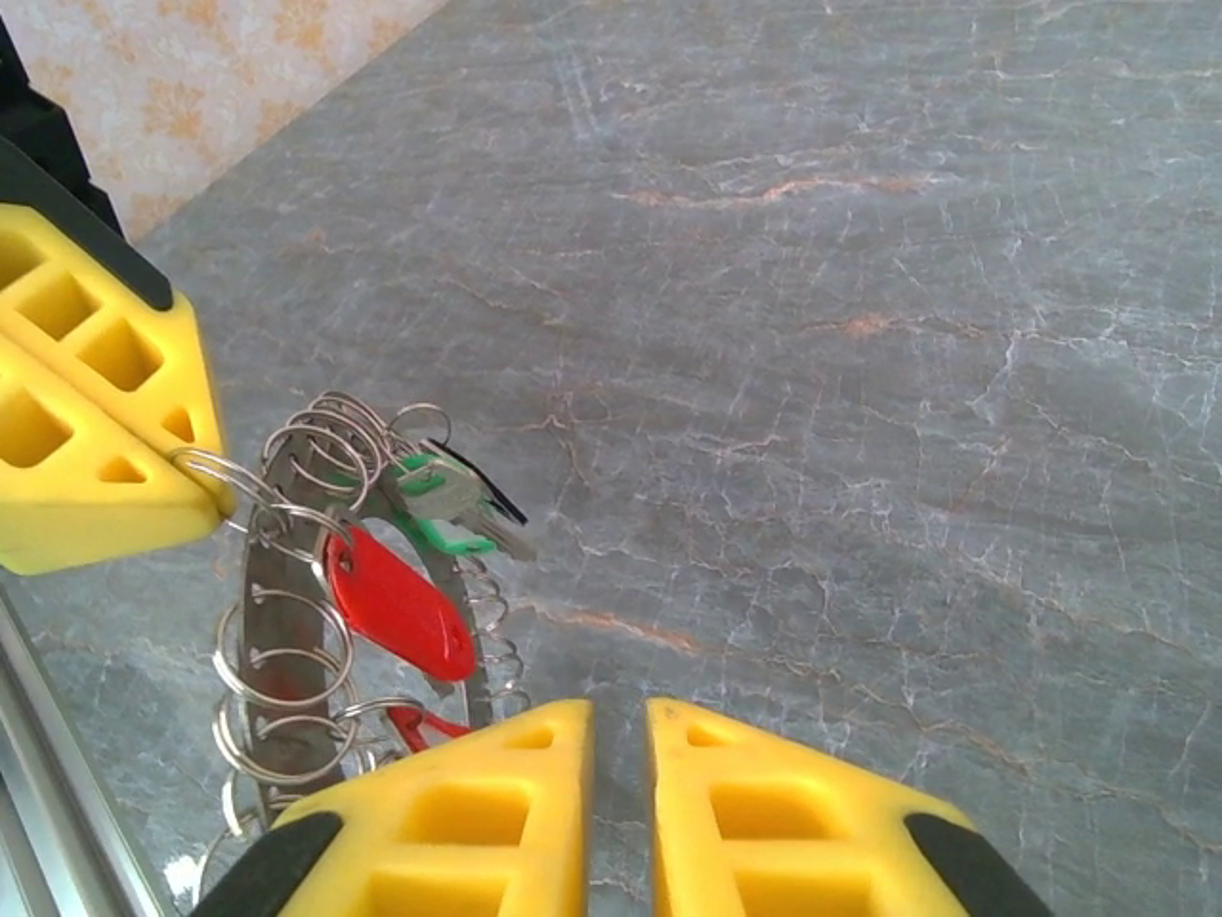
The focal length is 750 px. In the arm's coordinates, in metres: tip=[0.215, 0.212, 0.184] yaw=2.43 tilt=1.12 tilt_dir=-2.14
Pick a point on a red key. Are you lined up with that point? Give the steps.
Red key: at (388, 602)
Spot straight below the gripper: (778, 893)
Gap right in the picture ~ -0.053 m
Gap up in the picture ~ 0.035 m
Picture right, in the arm's axes = (cos(yaw), sin(yaw)) = (cos(2.43), sin(2.43)) = (-0.757, 0.653)
Picture up, in the arm's axes = (-sin(yaw), cos(yaw)) = (-0.653, -0.757)
Move = gap right * picture right + gap up * picture up = -0.053 * (-0.757, 0.653) + 0.035 * (-0.653, -0.757) = (0.017, -0.061) m
Goal = tip + move = (0.215, 0.212) + (0.017, -0.061) = (0.232, 0.151) m
Length of the move = sqrt(0.017**2 + (-0.061)**2) = 0.063 m
Lined up (within 0.02 m)? 0.063 >= 0.02, so no
